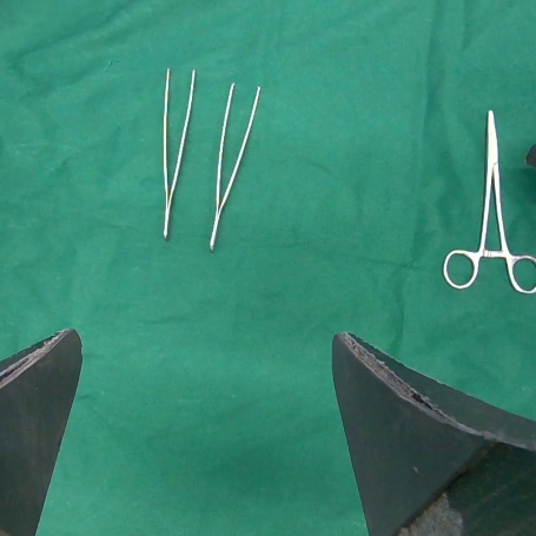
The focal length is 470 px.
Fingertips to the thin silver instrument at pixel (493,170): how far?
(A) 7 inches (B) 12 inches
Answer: (B) 12 inches
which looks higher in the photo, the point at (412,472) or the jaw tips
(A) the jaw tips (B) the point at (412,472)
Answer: (A) the jaw tips
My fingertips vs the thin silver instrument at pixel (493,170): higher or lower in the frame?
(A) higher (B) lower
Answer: (B) lower
